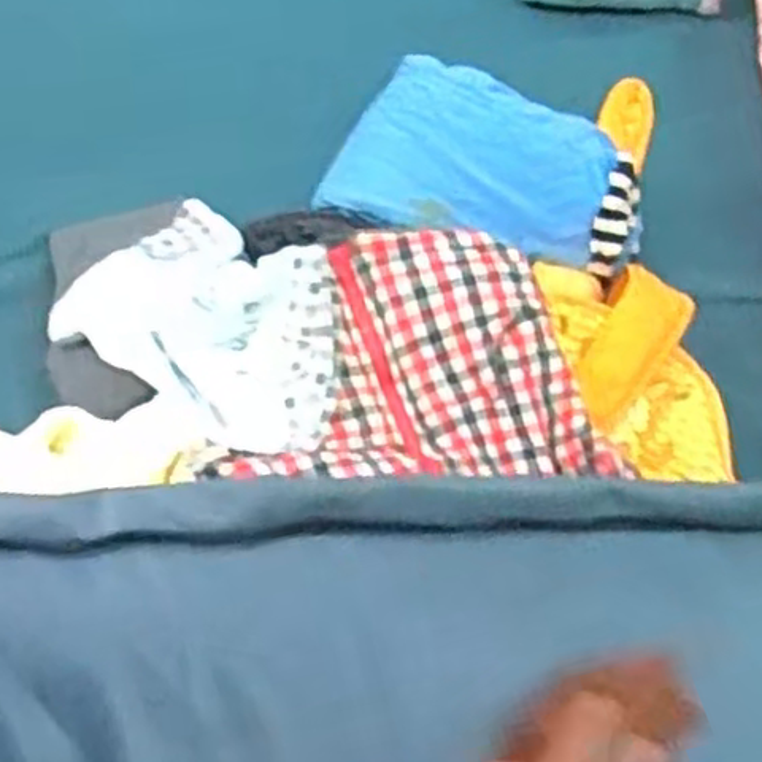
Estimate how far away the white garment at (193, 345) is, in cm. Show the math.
Endpoints: (48, 331), (339, 331)
Actual span ≈ 21.0 cm
Span in pixels = 339 - 48 = 291 px
Focal length ≈ 1000 px
Depth = focal length × actual span / span in pixels = 1000 × 21.0 / 291 = 72.2 cm
